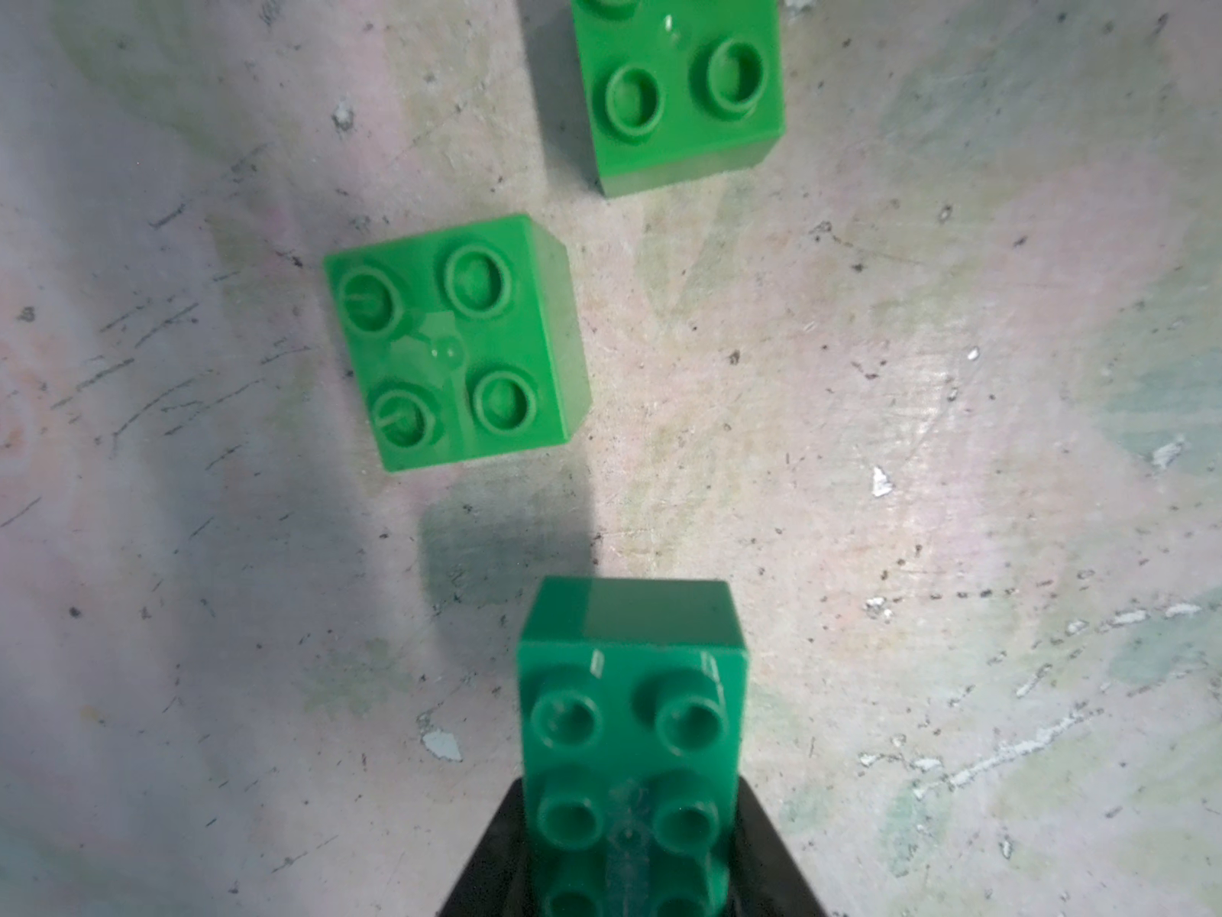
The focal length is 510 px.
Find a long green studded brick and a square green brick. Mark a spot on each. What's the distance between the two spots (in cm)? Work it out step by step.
Long green studded brick: pixel (632, 651), depth ≈ 7.0 cm
Square green brick: pixel (458, 319), depth ≈ 7.4 cm
Offset in the image plane ≈ 5.0 cm
Depth offset = 7.4 − 7.0 = 0.4 cm
Straight-line distance = √(offset in the image plane² + depth offset²) = √(5.0² + 0.4²) = 5.0 cm
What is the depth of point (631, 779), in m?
0.074
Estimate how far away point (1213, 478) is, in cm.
11.4
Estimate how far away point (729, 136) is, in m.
0.082
